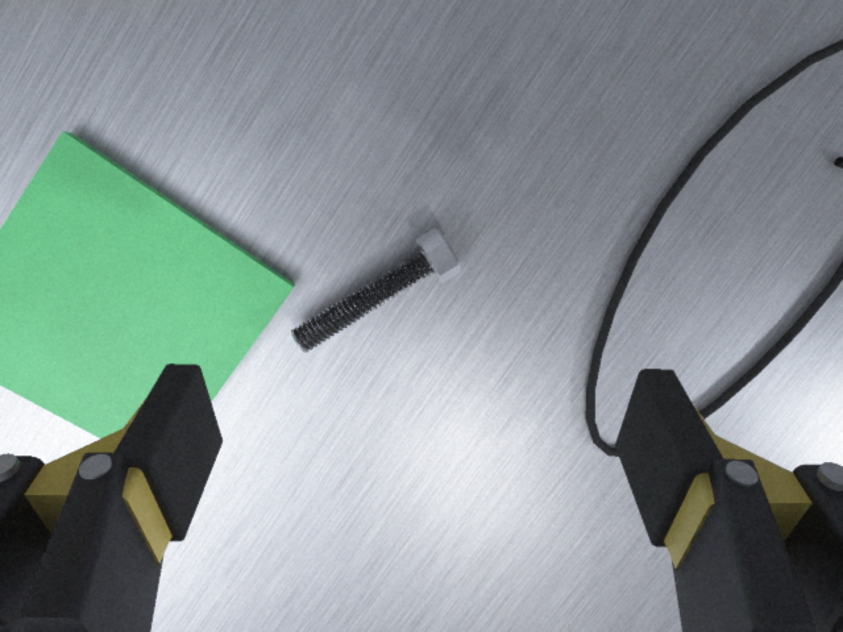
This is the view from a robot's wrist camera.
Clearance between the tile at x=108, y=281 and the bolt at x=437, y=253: 0.008 m
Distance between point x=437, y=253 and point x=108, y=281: 0.107 m
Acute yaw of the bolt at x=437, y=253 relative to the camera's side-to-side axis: 31 deg
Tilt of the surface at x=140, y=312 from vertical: 90 deg
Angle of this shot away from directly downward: 16 deg
